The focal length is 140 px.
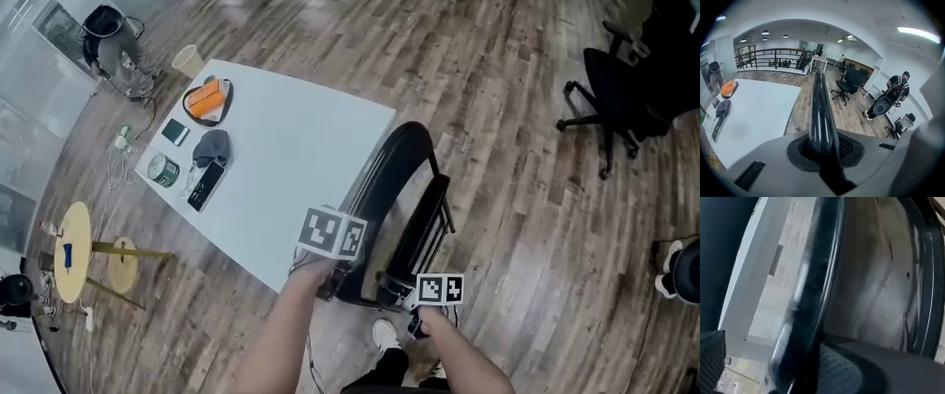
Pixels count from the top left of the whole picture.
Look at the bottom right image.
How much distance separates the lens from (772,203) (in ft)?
0.864

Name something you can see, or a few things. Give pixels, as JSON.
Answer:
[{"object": "black frame tube", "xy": [823, 263]}]

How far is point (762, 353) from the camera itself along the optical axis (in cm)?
33.5

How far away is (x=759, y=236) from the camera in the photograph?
257 millimetres

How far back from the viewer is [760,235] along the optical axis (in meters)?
0.259
